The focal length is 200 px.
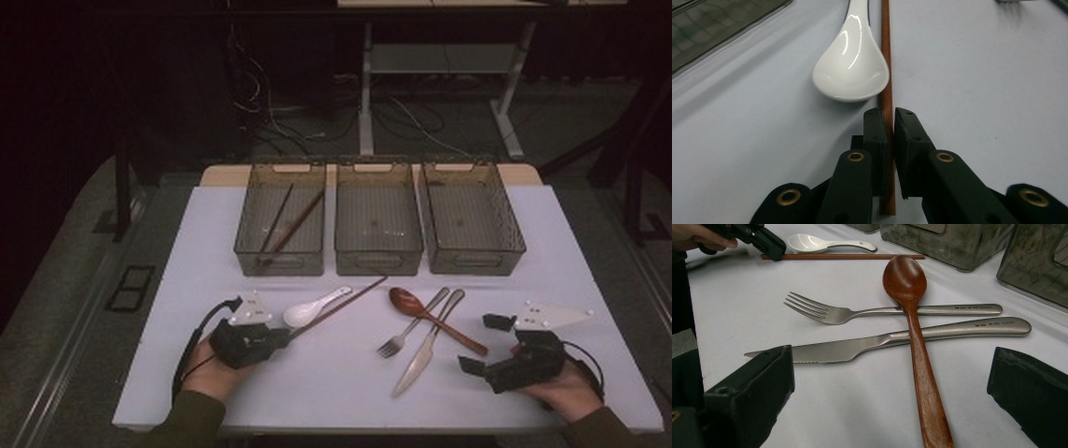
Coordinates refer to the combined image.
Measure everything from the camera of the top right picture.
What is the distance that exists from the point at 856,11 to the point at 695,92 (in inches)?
4.58

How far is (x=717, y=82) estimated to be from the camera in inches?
5.00

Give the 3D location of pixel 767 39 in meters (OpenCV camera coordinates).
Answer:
(-0.074, -0.052, 0.145)

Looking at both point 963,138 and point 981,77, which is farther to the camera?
point 981,77

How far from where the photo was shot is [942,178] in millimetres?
58

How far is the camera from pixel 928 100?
0.424 ft

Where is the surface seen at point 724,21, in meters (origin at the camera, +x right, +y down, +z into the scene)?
(-0.094, -0.059, 0.131)

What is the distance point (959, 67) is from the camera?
0.143m

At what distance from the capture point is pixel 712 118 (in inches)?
4.59

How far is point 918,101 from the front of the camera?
0.422 ft

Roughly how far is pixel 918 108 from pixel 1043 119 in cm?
7.9

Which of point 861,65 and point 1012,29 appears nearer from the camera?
point 861,65

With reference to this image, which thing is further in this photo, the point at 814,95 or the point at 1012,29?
the point at 1012,29

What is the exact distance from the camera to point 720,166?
0.344 ft

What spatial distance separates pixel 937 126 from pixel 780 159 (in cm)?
9.1

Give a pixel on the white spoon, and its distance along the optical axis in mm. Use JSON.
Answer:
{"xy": [852, 65], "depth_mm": 122}

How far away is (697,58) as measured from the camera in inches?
5.14

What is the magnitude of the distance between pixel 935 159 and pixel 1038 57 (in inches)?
5.76

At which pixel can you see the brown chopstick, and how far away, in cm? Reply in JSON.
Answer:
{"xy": [886, 60], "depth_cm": 13.6}
